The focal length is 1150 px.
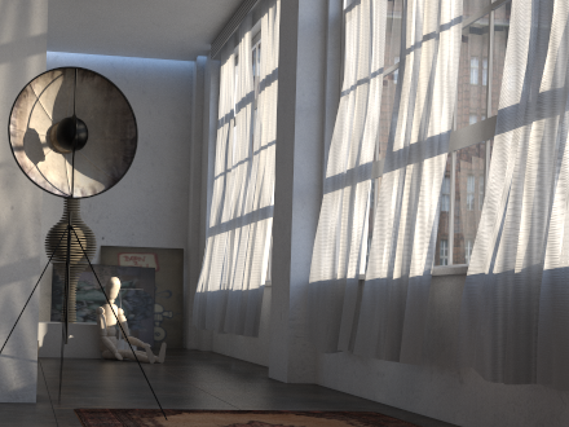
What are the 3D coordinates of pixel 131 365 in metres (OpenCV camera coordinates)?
(-1.49, 1.48, 11.02)

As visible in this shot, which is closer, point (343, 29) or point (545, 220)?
point (545, 220)

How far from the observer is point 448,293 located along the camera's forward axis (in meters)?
6.49

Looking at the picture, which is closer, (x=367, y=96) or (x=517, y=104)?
(x=517, y=104)

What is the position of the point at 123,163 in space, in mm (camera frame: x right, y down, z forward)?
(-912, -279, 6485)

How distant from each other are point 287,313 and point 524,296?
4418 millimetres

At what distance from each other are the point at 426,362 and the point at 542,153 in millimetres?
2045

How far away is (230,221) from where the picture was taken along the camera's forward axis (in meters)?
12.9

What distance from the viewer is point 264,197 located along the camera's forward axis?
1122cm

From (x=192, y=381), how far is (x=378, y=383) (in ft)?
6.59

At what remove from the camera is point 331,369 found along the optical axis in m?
8.78

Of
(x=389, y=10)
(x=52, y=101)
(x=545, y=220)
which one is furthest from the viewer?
(x=389, y=10)

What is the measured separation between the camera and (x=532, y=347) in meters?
4.99

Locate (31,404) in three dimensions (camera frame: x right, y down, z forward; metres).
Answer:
(-1.49, 1.12, 6.62)

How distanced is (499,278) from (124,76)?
11364 millimetres

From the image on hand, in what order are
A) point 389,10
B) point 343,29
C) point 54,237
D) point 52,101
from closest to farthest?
1. point 52,101
2. point 389,10
3. point 343,29
4. point 54,237

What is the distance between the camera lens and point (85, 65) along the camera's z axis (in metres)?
15.8

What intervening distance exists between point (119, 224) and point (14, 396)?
30.0 ft

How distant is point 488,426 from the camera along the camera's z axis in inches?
229

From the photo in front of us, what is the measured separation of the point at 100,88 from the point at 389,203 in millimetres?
1950

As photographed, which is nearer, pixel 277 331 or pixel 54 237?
pixel 277 331

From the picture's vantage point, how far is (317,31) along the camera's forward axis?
31.0ft

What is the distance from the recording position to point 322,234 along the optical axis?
28.5 ft
